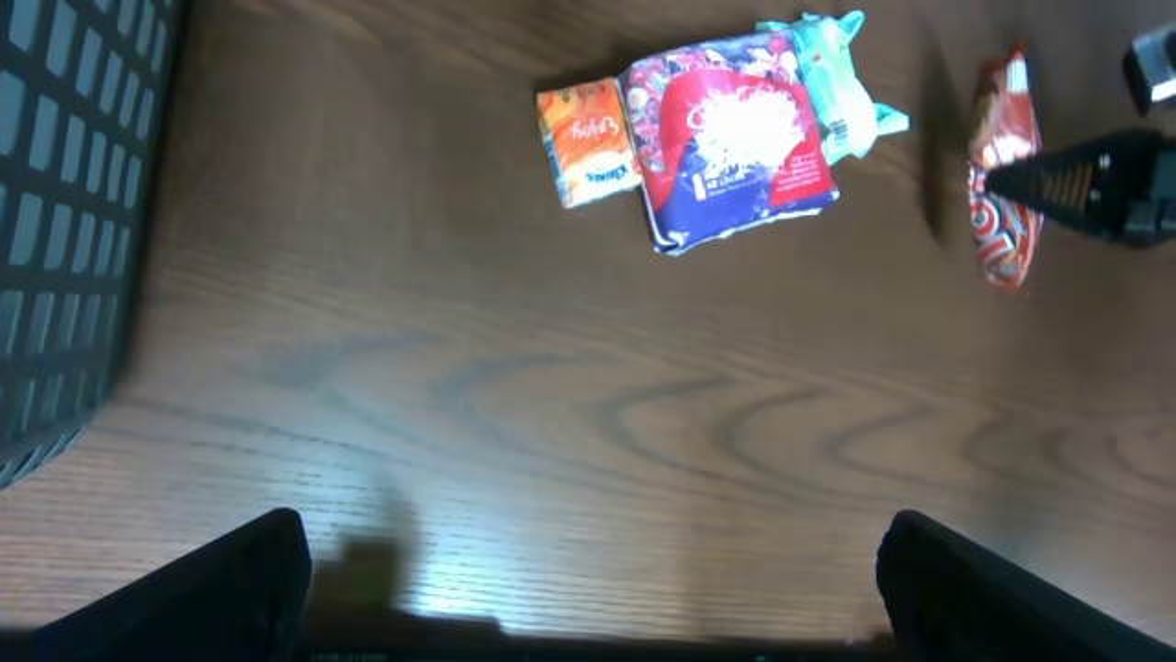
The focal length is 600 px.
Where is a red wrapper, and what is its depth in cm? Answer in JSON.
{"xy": [1006, 138], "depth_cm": 41.5}
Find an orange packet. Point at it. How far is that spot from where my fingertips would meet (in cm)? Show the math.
Where the fingertips would meet: pixel (586, 543), depth ~ 9.5 cm
Orange packet: pixel (581, 111), depth ~ 38.5 cm
Ahead = object depth - fingertip depth = 38.5 - 9.5 = 29.0 cm
Right of the fingertips ~ -0.6 cm
Down from the fingertips ~ -17.6 cm
Total distance = sqrt(ahead**2 + right**2 + down**2) = sqrt(29.0**2 + (-0.6)**2 + (-17.6)**2) = 33.9 cm
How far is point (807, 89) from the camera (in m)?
0.41
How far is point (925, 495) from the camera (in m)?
0.50
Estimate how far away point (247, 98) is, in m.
0.36
